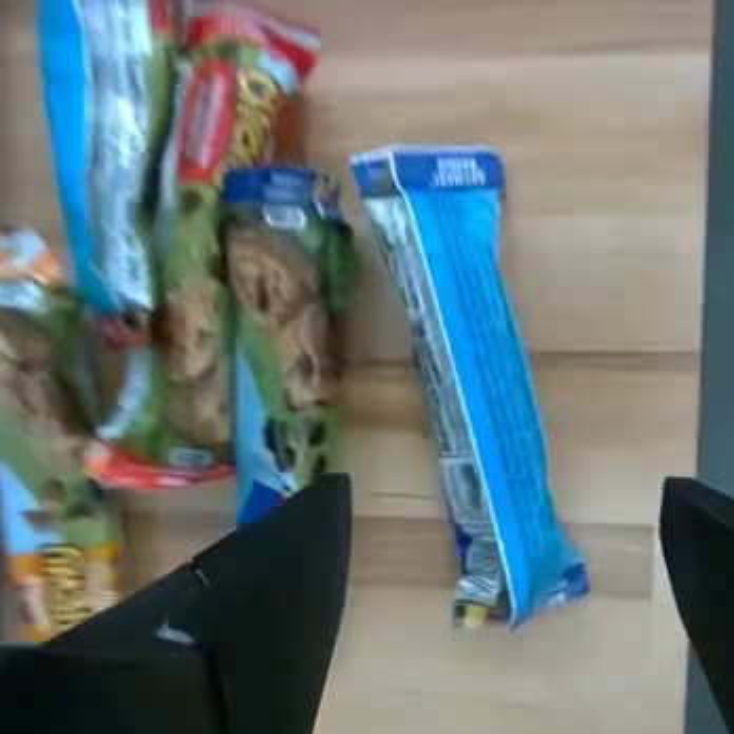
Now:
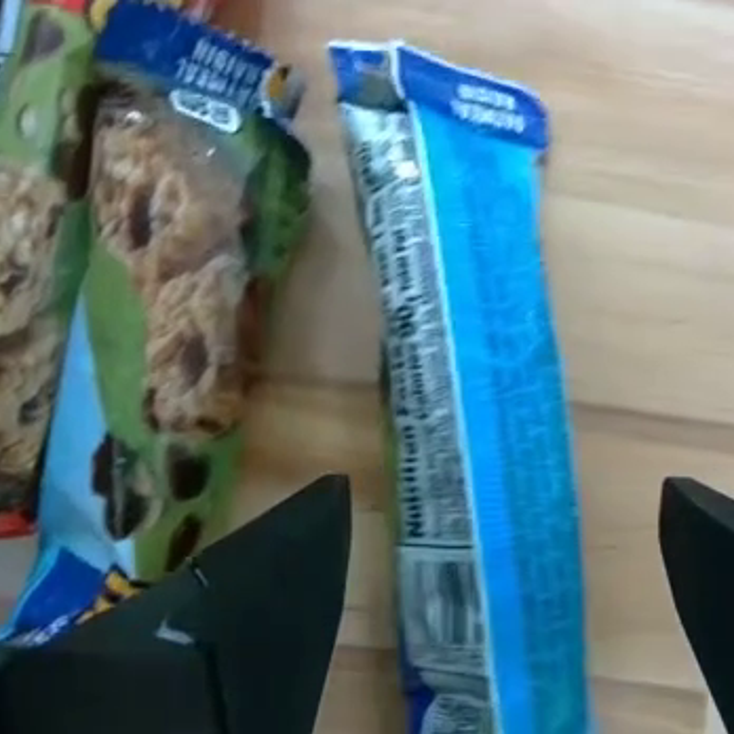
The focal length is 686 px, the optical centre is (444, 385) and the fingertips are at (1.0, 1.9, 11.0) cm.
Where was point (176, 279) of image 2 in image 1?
[288, 325]
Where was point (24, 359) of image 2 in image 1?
[214, 380]
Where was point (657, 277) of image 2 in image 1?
[591, 260]
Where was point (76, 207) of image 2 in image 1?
[225, 289]
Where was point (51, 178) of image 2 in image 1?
[210, 278]
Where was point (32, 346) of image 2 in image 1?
[217, 373]
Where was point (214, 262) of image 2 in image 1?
[307, 310]
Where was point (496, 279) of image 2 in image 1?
[470, 294]
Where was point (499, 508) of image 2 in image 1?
[488, 432]
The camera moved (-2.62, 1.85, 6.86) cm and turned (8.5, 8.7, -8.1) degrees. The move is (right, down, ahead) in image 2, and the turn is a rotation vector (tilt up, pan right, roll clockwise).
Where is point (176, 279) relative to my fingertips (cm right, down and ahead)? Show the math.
Same point in image 1: (288, 325)
Lens distortion: small
Corrected for the turn = (288, 325) rotated by (-8.5, -8.7, 8.1) degrees = (178, 397)
Disparity in y = 397 - 279 = 118 px
Pixels from centre = 397 - 385 = 12 px
Depth = (focal length * move down - pixels from centre * move ahead) / disparity = (686 * 1.85 - 12 * 6.86) / 118 = (1269.1 - 82.32) / 118 = 1186.78 / 118 = 10.1 cm
Right of the camera = (x - centre x) * depth / focal length = (176 - 444) * 10.1 / 686 = -3.9 cm
Down from the camera = (y - centre y) * depth / focal length = (279 - 385) * 10.1 / 686 = -1.6 cm
From the fingertips = (right, down, depth) - fingertips = (-3.9, -1.6, 10.1) - (1.0, 1.9, 11.0) = (-4.9, -3.5, -0.9) cm
Between the fingers? no
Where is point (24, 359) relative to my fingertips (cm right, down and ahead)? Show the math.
Same point in image 1: (214, 380)
Lens distortion: small
Corrected for the turn = (214, 380) rotated by (-8.5, -8.7, 8.1) degrees = (85, 443)
Disparity in y = 443 - 359 = 84 px
Pixels from centre = 443 - 385 = 58 px
Depth = (focal length * move down - pixels from centre * move ahead) / disparity = (686 * 1.85 - 58 * 6.86) / 84 = (1269.1 - 397.88) / 84 = 871.22 / 84 = 10.4 cm
Right of the camera = (x - centre x) * depth / focal length = (24 - 444) * 10.4 / 686 = -6.4 cm
Down from the camera = (y - centre y) * depth / focal length = (359 - 385) * 10.4 / 686 = -0.4 cm
From the fingertips = (right, down, depth) - fingertips = (-6.4, -0.4, 10.4) - (1.0, 1.9, 11.0) = (-7.4, -2.3, -0.6) cm
Between the fingers? no
